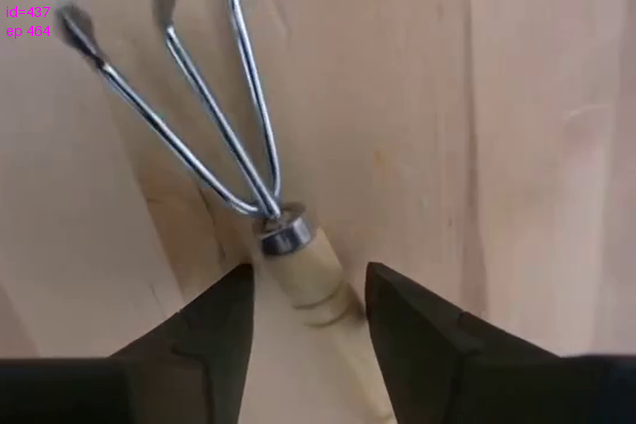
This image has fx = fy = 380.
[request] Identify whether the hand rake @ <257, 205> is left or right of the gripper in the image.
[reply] Left.
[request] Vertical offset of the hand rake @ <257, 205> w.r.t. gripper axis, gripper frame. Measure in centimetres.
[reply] Up 2.2 cm.
